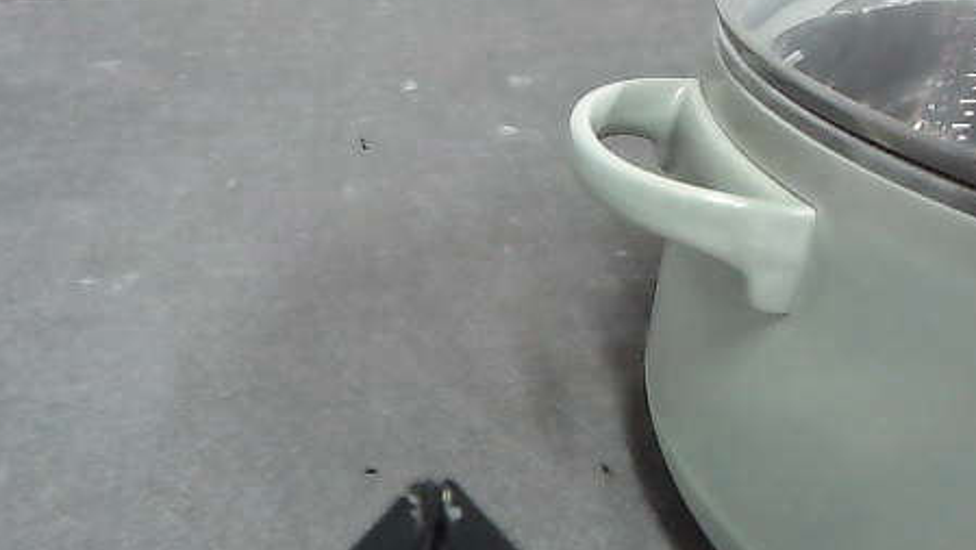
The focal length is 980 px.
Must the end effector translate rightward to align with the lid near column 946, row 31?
yes
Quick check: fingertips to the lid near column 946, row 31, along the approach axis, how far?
~200 mm
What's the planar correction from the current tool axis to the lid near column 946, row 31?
157 mm right, 47 mm up
